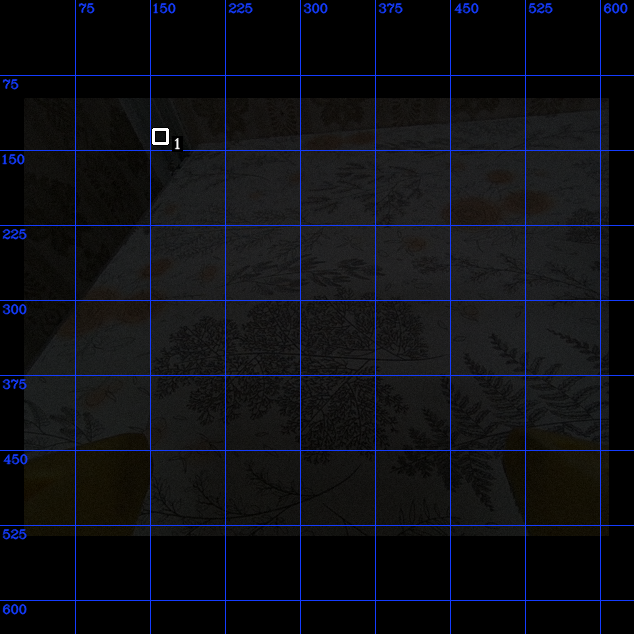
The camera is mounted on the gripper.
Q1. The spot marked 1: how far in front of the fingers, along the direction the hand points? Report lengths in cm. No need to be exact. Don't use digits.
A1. forty centimetres

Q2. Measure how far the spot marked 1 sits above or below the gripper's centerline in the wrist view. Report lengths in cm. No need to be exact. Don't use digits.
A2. up by eight centimetres

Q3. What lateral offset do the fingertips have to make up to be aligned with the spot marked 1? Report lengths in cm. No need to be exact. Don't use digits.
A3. left by nineteen centimetres

